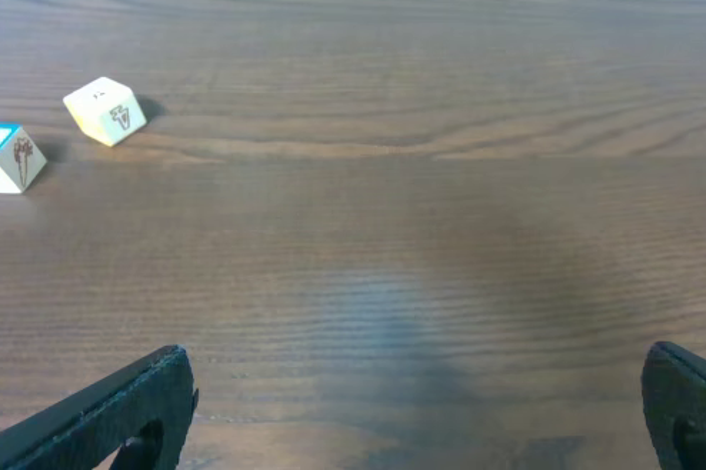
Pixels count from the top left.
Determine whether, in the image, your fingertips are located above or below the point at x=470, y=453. above
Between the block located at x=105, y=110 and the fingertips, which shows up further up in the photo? the block located at x=105, y=110
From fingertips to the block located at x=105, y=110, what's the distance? 29.8 cm
